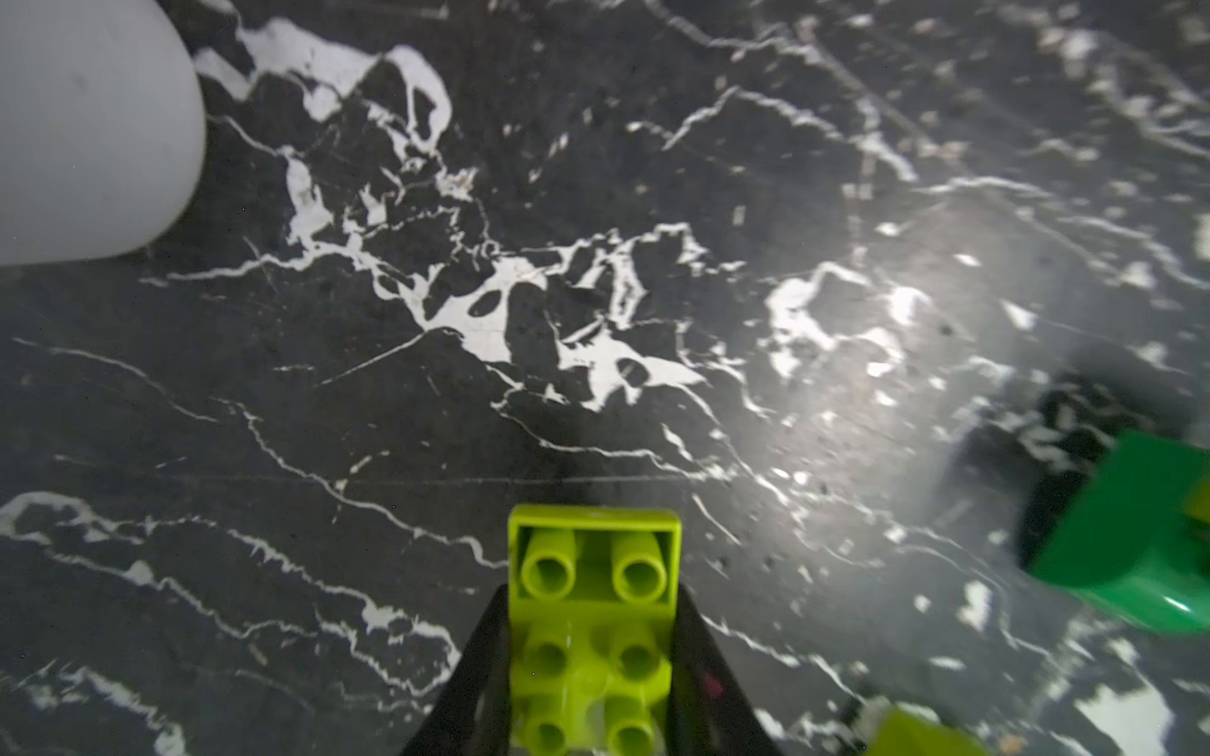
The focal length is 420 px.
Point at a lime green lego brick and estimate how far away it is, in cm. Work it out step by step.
Position in the image: (594, 562)
Opposite edges: (512, 630), (670, 630)
Apparent size = 670 - 512 = 158 px
True size ≈ 3.0 cm
Distance = focal length × true size / apparent size = 420 × 3.0 / 158 = 8.0 cm
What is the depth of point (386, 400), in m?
0.115
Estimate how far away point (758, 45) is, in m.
0.102
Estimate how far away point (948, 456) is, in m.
0.121
